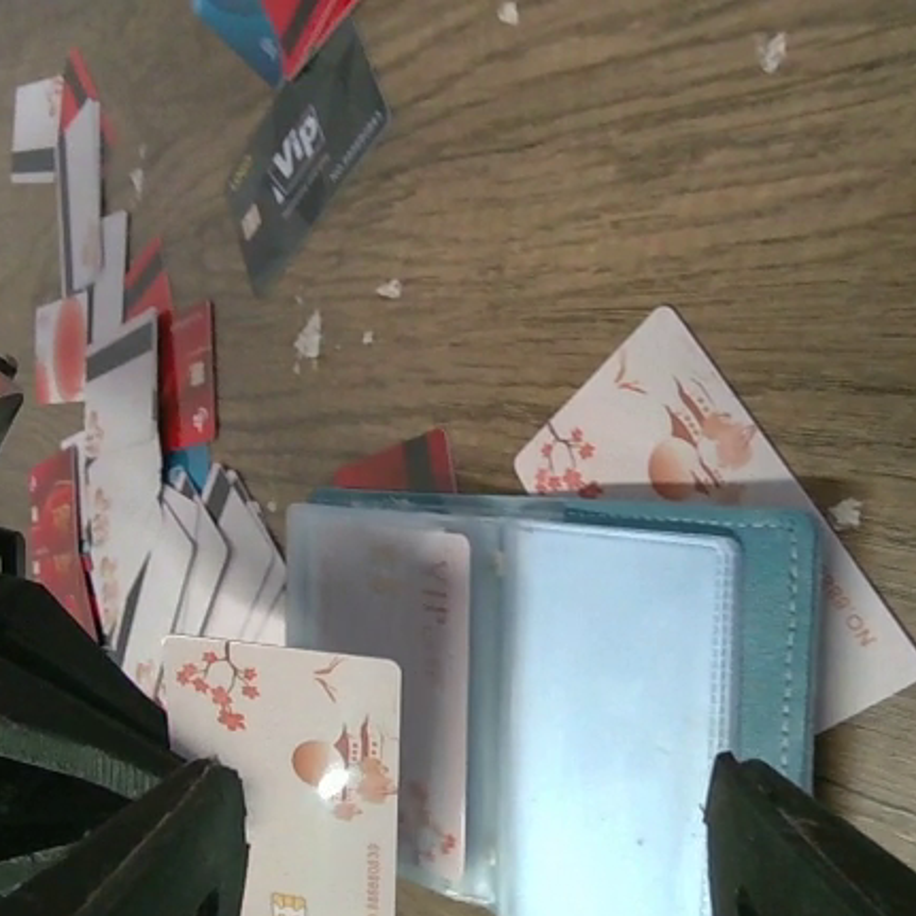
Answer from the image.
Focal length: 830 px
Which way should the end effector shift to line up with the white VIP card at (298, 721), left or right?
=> Should be left.
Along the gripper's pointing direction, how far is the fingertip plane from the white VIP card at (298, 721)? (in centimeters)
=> Around 7.5 cm to go.
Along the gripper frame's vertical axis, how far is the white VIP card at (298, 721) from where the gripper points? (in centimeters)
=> Shift 5.0 cm down.
